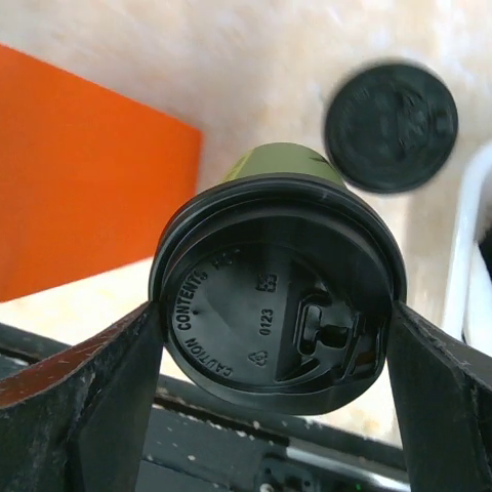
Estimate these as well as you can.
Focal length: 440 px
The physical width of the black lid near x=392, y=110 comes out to 8.5 cm.
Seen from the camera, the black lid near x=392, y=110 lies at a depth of 28.8 cm.
